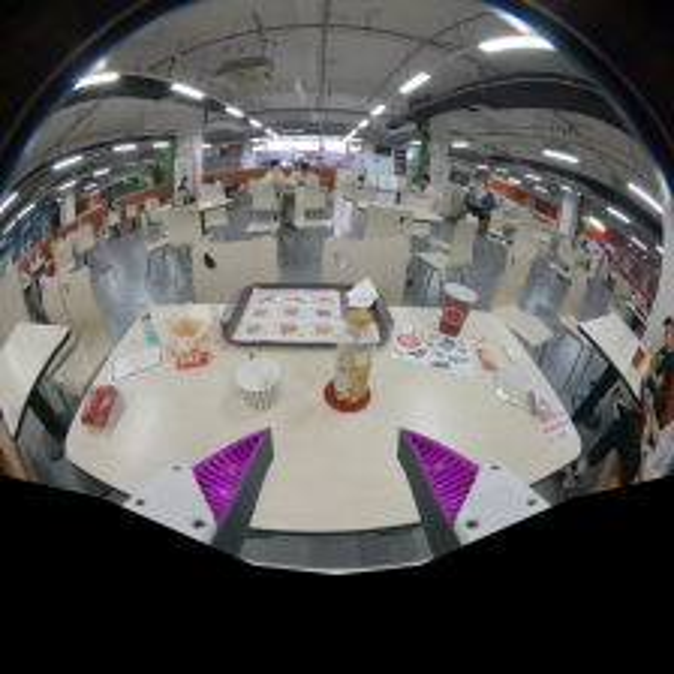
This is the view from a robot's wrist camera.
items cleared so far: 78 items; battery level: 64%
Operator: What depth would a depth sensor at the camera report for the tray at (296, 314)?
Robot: ~27.3 inches.
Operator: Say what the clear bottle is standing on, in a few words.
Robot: a red coaster
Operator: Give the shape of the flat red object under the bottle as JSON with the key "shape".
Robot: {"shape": "round"}
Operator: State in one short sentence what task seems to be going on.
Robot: A gripper seems to be clearing or tidying items on a dining table.
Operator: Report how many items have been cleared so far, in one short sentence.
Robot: So far, 78 items have been cleared.
